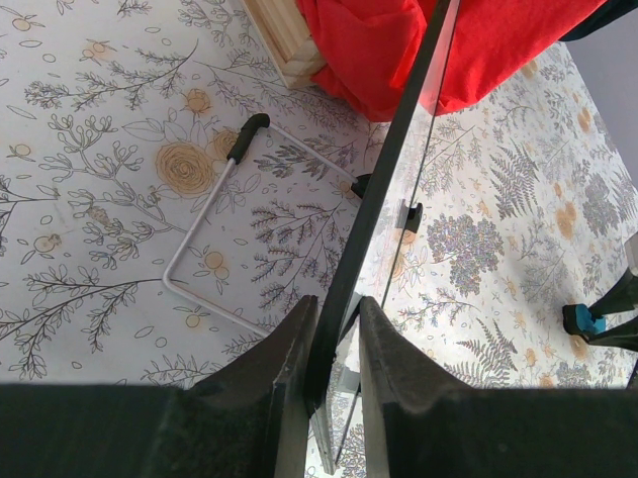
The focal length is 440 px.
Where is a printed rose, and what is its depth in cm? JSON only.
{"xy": [183, 164], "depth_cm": 29.0}
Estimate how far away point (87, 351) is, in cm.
22.8
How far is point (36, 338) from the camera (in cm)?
21.6
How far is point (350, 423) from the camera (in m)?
0.31
